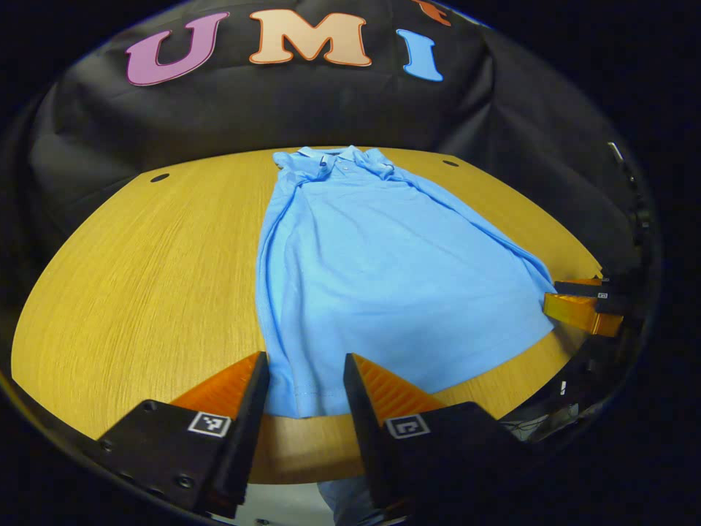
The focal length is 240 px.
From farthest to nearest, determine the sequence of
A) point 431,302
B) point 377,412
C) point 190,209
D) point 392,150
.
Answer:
point 392,150 → point 190,209 → point 431,302 → point 377,412

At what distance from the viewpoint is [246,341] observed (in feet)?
0.48

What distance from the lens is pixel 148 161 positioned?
421 mm

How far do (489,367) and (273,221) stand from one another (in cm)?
27.5

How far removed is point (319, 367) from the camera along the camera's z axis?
0.14 meters

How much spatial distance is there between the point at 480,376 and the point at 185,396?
0.20 meters

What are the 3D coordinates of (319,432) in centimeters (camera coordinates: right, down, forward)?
(-1.3, 11.5, 10.5)

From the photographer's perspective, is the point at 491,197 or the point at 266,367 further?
the point at 491,197

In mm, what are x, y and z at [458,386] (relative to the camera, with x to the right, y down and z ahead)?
(84, 100, 136)

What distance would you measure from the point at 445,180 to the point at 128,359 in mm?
604

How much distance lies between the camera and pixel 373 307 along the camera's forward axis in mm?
183

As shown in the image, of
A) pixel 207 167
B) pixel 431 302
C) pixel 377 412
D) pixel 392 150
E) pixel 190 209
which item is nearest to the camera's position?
pixel 377 412

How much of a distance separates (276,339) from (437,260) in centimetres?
17.9

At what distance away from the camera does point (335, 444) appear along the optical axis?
99 millimetres

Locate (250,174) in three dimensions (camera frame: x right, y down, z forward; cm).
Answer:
(-18.6, -19.5, 38.9)

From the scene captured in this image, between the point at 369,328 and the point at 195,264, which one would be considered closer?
the point at 369,328

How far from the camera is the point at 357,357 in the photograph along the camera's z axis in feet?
0.43

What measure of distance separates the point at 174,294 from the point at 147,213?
0.777 ft

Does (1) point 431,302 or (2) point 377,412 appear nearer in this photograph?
(2) point 377,412

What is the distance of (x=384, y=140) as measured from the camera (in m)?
0.64

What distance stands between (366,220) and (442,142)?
674mm

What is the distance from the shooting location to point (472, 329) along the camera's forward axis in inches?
6.87

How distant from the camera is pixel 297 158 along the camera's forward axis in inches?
18.06
